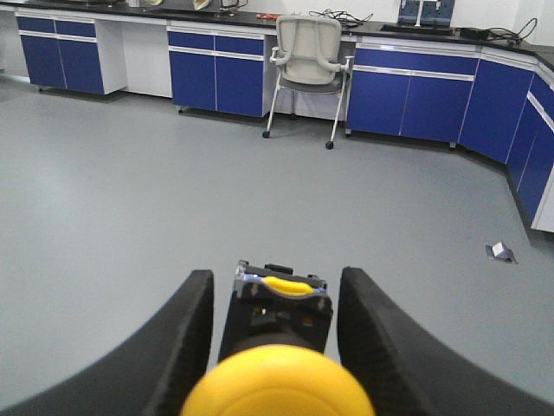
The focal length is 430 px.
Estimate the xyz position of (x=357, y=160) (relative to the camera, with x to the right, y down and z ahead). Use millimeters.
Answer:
(547, -226, 2859)

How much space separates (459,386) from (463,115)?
317.6 centimetres

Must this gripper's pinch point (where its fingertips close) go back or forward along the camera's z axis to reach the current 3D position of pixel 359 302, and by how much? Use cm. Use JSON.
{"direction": "back", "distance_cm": 1.9}

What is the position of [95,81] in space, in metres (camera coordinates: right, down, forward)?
(-1.540, -0.966, 3.704)

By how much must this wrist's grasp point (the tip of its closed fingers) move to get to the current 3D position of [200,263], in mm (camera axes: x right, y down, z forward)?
(-315, 255, 1672)

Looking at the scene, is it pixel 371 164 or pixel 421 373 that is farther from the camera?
pixel 371 164

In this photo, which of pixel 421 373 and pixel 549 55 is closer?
pixel 421 373

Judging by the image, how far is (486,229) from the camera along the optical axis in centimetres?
215.6

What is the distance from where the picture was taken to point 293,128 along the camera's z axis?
3.407 metres

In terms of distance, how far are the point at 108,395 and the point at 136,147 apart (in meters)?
2.987

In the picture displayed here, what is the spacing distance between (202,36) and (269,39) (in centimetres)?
51.0

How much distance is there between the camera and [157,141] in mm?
3004

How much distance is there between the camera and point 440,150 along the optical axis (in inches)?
121.76

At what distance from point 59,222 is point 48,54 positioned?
2344 mm

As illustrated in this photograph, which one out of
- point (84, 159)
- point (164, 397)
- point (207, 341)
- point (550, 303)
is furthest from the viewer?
point (84, 159)

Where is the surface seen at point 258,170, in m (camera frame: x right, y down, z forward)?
(-0.108, -0.151, 2.645)

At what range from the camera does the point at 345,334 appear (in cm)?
9.8

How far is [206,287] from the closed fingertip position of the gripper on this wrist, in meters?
0.022

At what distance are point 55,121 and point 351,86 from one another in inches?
87.57

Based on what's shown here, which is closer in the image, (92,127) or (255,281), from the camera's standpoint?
(255,281)

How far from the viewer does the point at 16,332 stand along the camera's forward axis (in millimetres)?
1432

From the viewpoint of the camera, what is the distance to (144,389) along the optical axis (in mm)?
66

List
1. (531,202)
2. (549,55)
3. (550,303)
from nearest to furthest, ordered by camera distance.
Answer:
(550,303) → (531,202) → (549,55)

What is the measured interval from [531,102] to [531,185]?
528 mm

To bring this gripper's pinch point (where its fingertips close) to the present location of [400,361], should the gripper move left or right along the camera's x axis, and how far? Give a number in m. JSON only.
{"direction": "right", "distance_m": 0.022}

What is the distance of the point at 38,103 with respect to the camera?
3.687m

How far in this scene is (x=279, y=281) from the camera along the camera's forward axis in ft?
0.352
